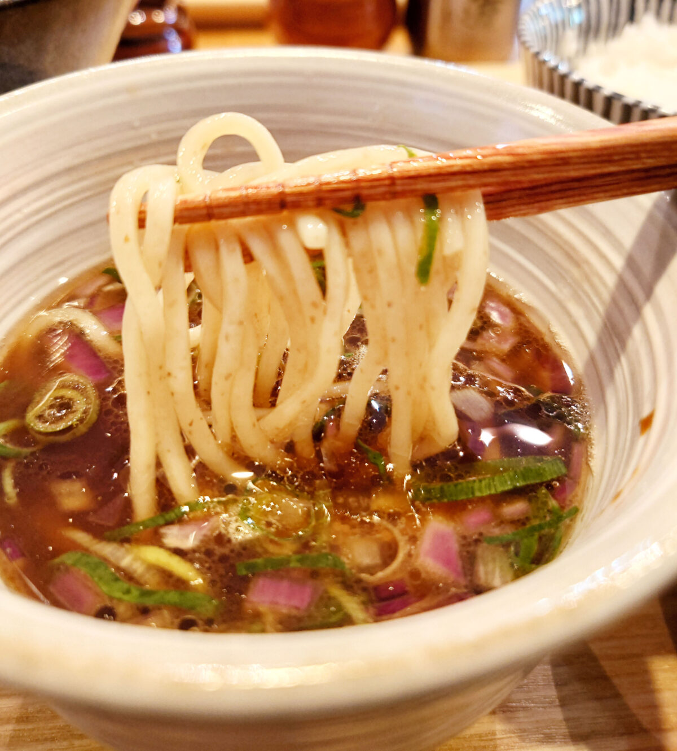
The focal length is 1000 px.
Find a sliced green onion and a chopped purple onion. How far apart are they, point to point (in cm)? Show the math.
Sliced green onion: at (134, 591), depth ~ 15.7 cm
Chopped purple onion: at (283, 593), depth ~ 16.0 cm
Difference across the image ~ 2.3 cm
Depth difference = 16.0 - 15.7 = 0.3 cm
Distance = sqrt(difference across the image**2 + depth difference**2) = sqrt(2.3**2 + 0.3**2) = 2.3 cm
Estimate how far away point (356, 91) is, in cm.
21.4
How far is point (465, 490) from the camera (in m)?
0.172
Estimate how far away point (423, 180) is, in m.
0.151
